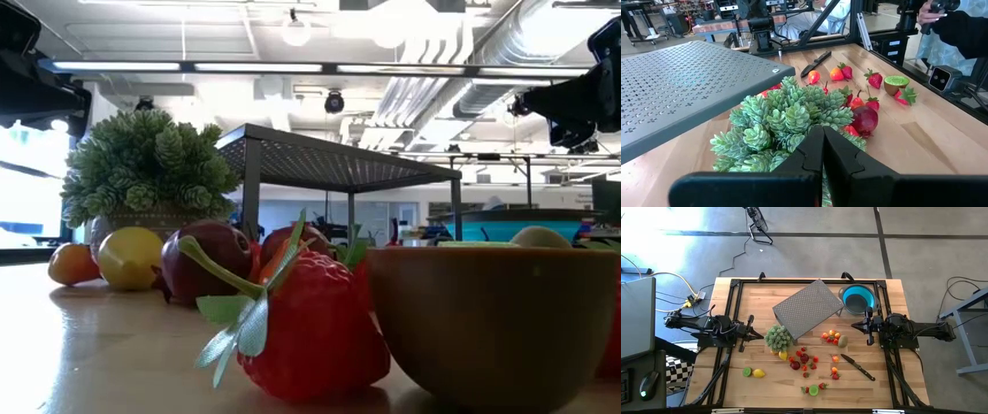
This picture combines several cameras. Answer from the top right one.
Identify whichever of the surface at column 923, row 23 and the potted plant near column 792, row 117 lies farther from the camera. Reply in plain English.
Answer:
The more distant is the surface at column 923, row 23.
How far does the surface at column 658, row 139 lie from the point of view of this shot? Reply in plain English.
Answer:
It's about 16.1 centimeters away.
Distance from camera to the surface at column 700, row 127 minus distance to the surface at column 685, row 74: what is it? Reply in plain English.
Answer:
14.1 centimeters, approximately.
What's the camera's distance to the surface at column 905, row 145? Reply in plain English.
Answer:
That's 31.3 centimeters.
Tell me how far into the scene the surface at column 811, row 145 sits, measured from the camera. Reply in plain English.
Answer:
7.8 centimeters.
